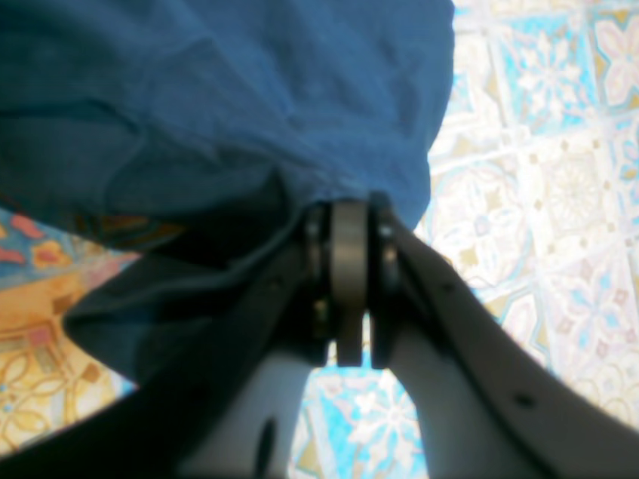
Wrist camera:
[request] Report the depth value at the spot at pixel x=456, y=294.
Options: 3 centimeters | 5 centimeters | 8 centimeters | 12 centimeters
[reply] 8 centimeters
[request] Depth to the spot at pixel x=395, y=478, please.
Options: 16 centimeters | 24 centimeters
[reply] 24 centimeters
[request] What depth does the camera see the spot at pixel x=244, y=22 at?
Options: 13 centimeters | 21 centimeters
[reply] 21 centimeters
[request] The spot at pixel x=431, y=166 or the spot at pixel x=20, y=248, farther from camera?
Options: the spot at pixel x=20, y=248 | the spot at pixel x=431, y=166
[reply] the spot at pixel x=431, y=166
[request] distance from camera to the spot at pixel x=456, y=144?
Options: 45 centimeters | 78 centimeters | 26 centimeters | 15 centimeters
[reply] 26 centimeters
[request] What's the distance from my viewpoint to the spot at pixel x=92, y=225?
Options: 56 centimeters | 32 centimeters | 18 centimeters
[reply] 18 centimeters
[request] Q: distance between the spot at pixel x=456, y=144 and the spot at pixel x=244, y=22?
Options: 61 centimeters | 14 centimeters | 126 centimeters | 30 centimeters
[reply] 14 centimeters
